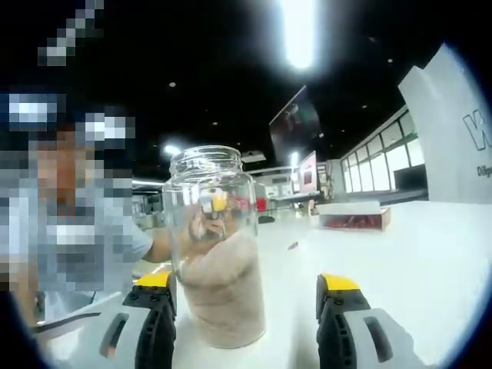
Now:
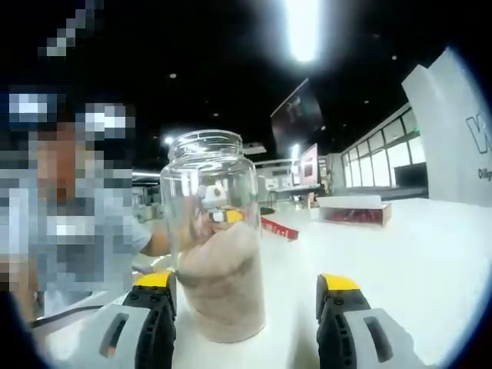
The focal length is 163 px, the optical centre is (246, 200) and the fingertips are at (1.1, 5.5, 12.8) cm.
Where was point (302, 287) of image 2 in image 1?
[301, 292]
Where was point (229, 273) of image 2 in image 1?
[230, 281]
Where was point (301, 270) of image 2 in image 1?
[301, 276]
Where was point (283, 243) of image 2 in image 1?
[283, 250]
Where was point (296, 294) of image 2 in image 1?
[296, 298]
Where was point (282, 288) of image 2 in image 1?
[283, 294]
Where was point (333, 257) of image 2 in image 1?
[333, 262]
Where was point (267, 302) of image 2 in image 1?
[267, 308]
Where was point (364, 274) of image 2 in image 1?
[362, 279]
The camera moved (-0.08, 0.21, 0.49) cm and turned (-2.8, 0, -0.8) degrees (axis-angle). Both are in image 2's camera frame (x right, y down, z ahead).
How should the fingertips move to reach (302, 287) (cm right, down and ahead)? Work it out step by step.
Same point in image 1: (301, 292)
Lens distortion: too large to triangulate
Estimated depth ~ 17.6 cm
Right of the camera ~ 7.2 cm
Down from the camera ~ 11.1 cm
Offset = (right, down, depth) - fingertips = (7.2, 11.1, 17.6) - (1.1, 5.5, 12.8) = (6.1, 5.6, 4.8) cm
Is that point where the fingertips would close? no
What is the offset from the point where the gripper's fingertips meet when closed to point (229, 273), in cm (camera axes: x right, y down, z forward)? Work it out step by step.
Same point in image 1: (230, 281)
Lens distortion: small
With the camera's turn undone = (230, 281) rotated by (2.8, 0, 0.8) degrees = (229, 271)
Shift in y = 271 - 273 = -2 px, too small to triangulate
Estimated depth ~ 9.8 cm
Right of the camera ~ -1.1 cm
Down from the camera ~ 4.7 cm
Offset = (right, down, depth) - fingertips = (-1.1, 4.7, 9.8) - (1.1, 5.5, 12.8) = (-2.2, -0.8, -3.0) cm
Is that point where the fingertips would close? maybe
